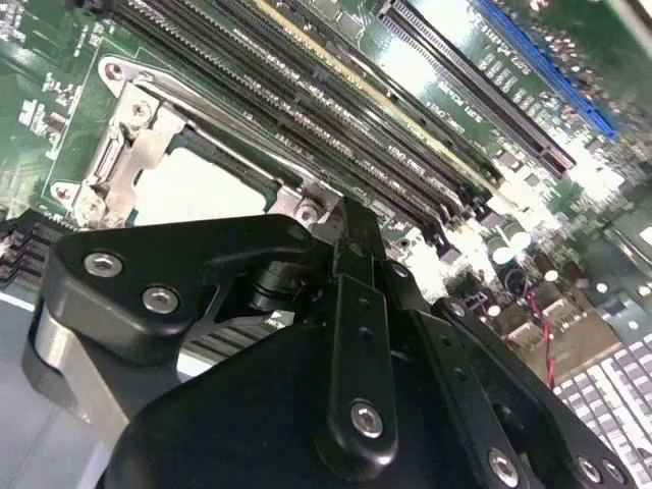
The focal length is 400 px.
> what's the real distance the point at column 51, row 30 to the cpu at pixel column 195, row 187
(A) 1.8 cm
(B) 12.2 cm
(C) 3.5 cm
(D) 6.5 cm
(D) 6.5 cm
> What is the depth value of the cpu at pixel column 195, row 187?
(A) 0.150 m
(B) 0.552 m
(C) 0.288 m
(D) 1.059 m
(A) 0.150 m
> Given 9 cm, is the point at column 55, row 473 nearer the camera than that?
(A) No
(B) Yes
(A) No
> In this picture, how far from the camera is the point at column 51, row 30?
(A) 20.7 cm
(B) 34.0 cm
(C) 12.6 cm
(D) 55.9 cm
(C) 12.6 cm
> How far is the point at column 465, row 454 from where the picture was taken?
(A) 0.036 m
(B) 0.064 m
(B) 0.064 m
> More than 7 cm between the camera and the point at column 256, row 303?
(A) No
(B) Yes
(B) Yes
